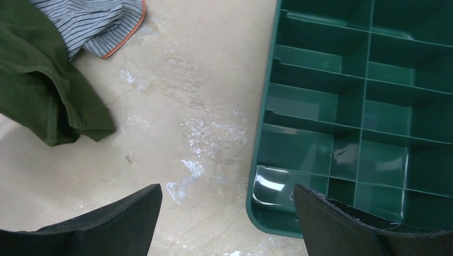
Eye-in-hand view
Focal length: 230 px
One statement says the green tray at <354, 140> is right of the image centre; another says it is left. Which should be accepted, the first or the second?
the first
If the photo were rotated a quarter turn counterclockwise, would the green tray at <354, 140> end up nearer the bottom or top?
top
